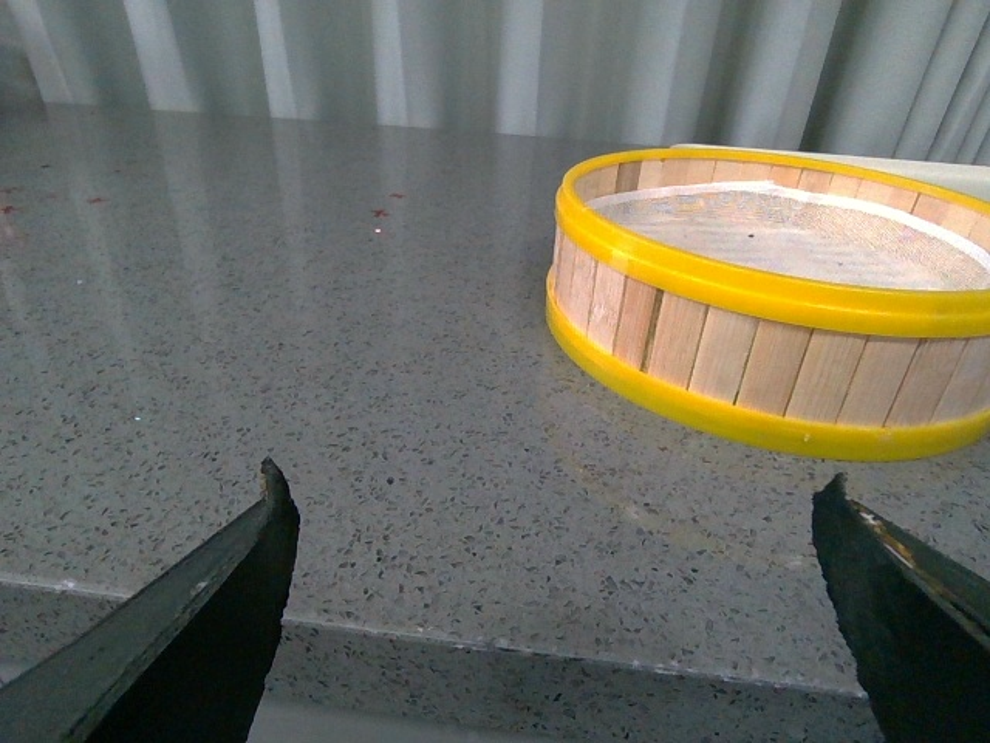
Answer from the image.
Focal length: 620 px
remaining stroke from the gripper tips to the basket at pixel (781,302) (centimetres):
11.1
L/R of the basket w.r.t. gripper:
right
